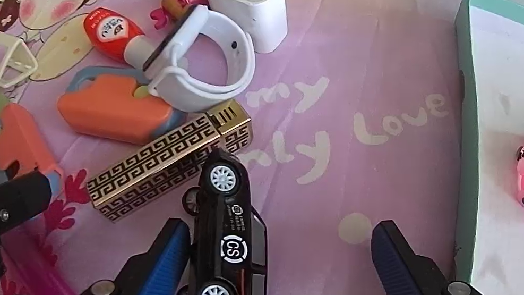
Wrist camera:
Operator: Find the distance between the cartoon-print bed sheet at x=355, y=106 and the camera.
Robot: 16.3 cm
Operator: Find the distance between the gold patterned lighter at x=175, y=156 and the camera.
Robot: 13.4 cm
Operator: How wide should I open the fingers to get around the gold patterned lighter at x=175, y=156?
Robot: 2.3 cm
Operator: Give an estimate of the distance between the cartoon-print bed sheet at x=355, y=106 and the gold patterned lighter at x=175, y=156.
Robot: 9.1 cm
